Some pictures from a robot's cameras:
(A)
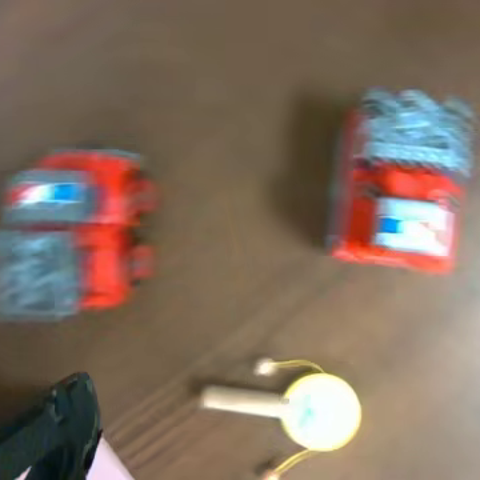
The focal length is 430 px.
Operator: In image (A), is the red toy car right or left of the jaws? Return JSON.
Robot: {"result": "left"}
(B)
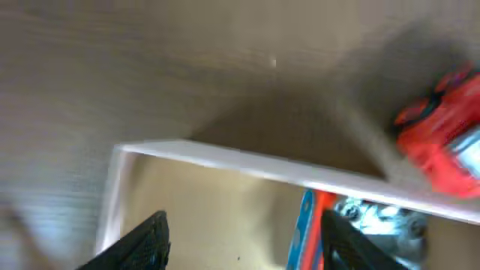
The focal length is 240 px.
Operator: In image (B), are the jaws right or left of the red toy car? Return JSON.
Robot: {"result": "left"}
